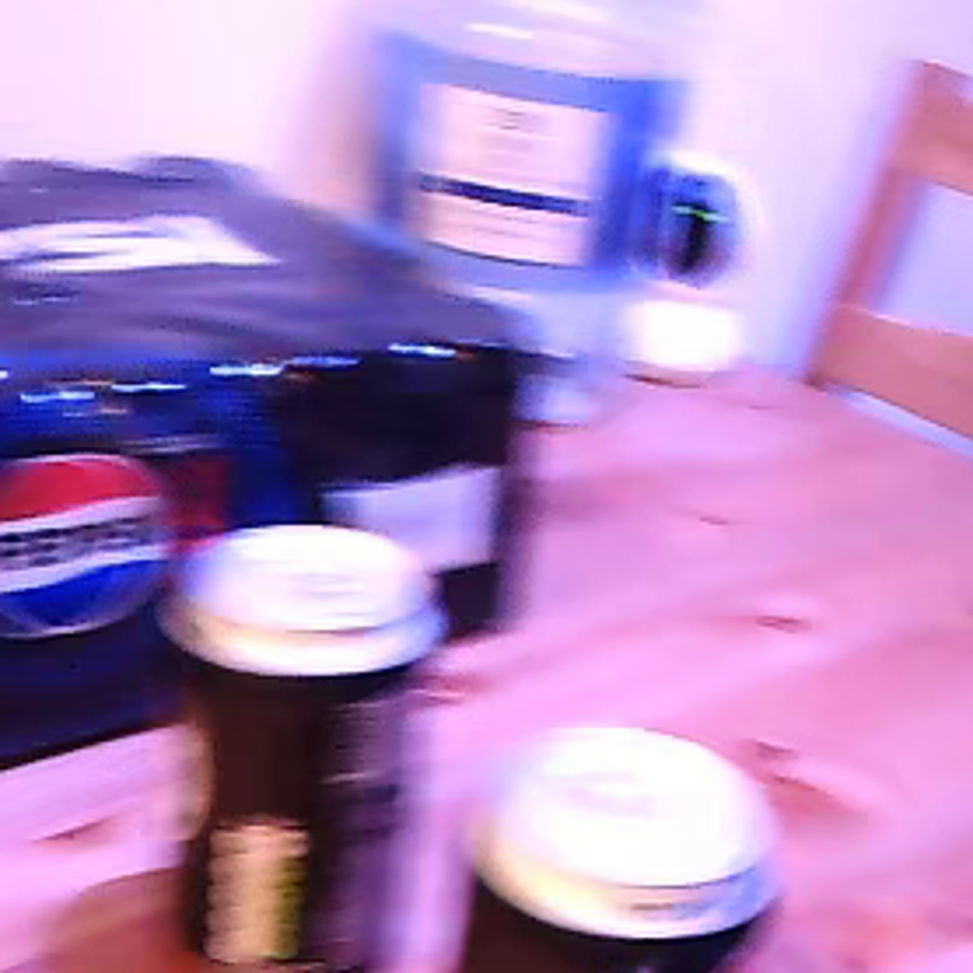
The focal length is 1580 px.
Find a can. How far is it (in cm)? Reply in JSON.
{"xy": [302, 628], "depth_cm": 37.1}
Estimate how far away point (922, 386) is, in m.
0.979
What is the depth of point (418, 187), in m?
0.745
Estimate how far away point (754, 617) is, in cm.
66.1
